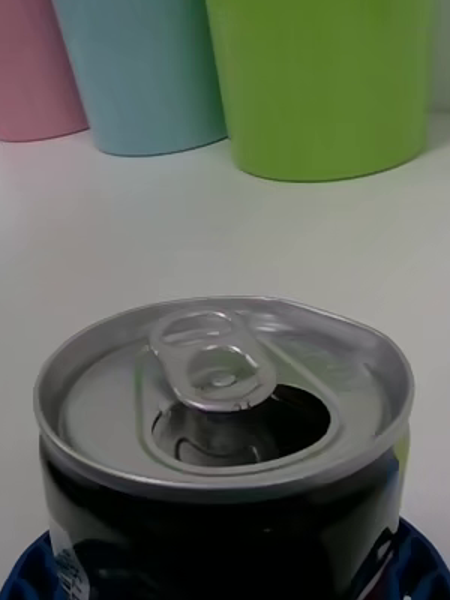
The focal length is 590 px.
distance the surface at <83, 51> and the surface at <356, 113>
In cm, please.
23.3 centimeters
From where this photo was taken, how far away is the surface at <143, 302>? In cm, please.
30.4 centimeters
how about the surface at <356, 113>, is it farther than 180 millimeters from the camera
Yes
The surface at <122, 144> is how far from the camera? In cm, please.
50.6 centimeters
